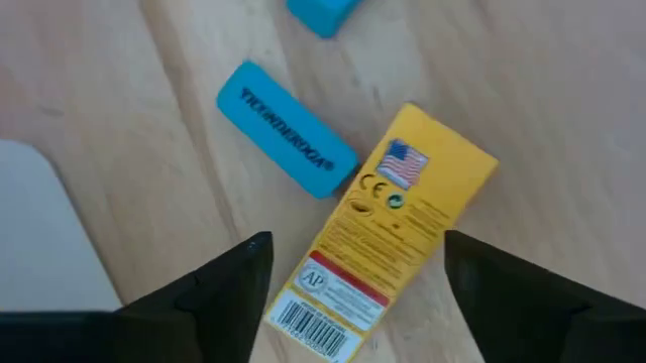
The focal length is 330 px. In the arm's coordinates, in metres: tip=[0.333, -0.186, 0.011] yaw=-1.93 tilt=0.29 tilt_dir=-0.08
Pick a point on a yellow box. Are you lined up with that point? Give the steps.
Yellow box: pixel (409, 159)
Going straight down, the gripper lands at: (356, 241)
Offset right in the picture ≈ 0.016 m
Offset up in the picture ≈ 0.028 m
Picture right, in the arm's axes = (cos(yaw), sin(yaw)) = (cos(-1.93), sin(-1.93)) = (-0.352, -0.936)
Picture up, in the arm's axes = (-sin(yaw), cos(yaw)) = (0.936, -0.352)
Move = offset right * picture right + offset up * picture up = 0.016 * (-0.352, -0.936) + 0.028 * (0.936, -0.352) = (0.021, -0.025) m
Goal = tip + move = (0.333, -0.186) + (0.021, -0.025) = (0.354, -0.211) m
Length of the move = sqrt(0.021^2 + (-0.025)^2) = 0.033 m
Lined up (within 0.02 m)? 0.033 >= 0.02, so no
